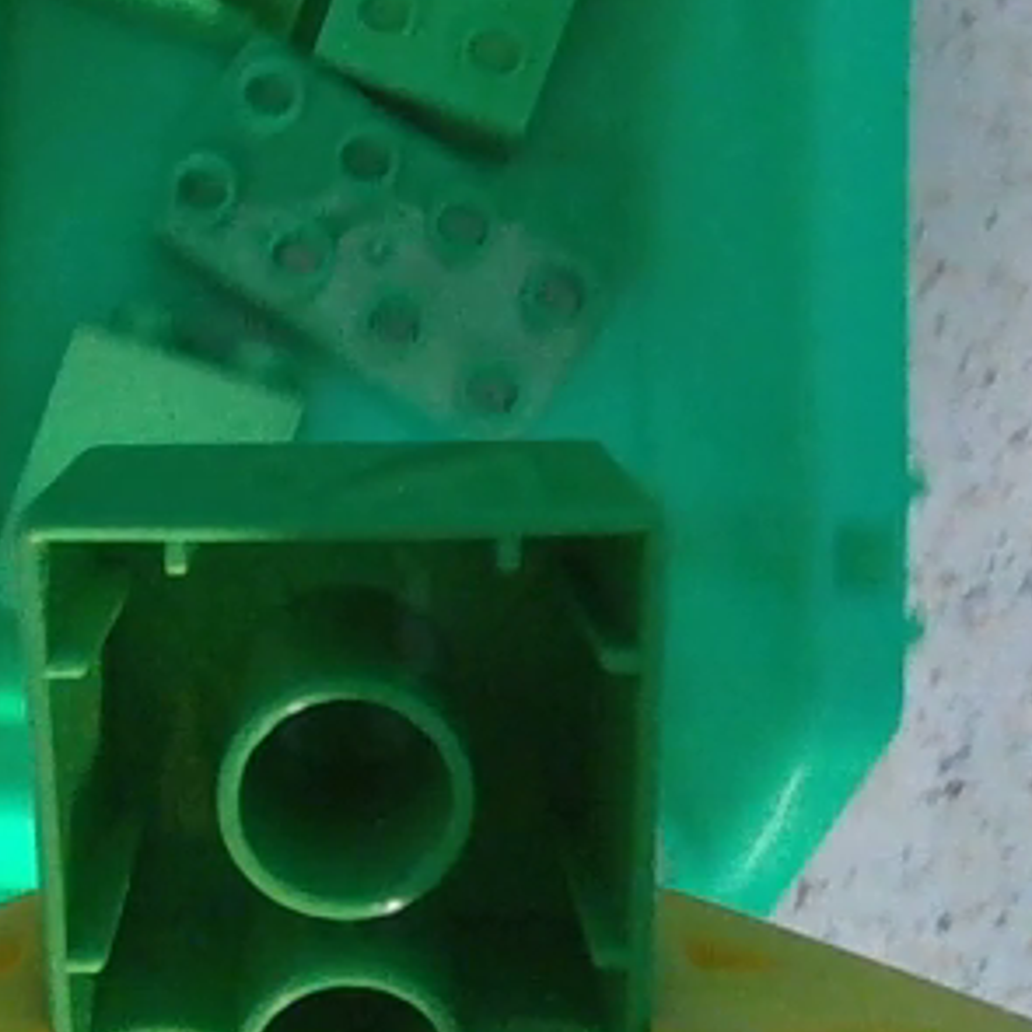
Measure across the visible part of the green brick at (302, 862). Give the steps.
Real size ~ 3.0 cm
Endpoints: (43, 862), (648, 862)
Size in pixels = 648 - 43 = 605 px
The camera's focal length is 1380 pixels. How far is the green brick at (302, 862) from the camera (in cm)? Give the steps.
Distance = focal length * real size / size in pixels = 1380 * 3.0 / 605 = 6.8 cm
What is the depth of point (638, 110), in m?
0.202
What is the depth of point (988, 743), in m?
0.207
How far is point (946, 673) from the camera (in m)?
0.208
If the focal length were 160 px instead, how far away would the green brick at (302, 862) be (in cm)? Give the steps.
Distance = focal length * real size / size in pixels = 160 * 3.0 / 605 = 0.8 cm
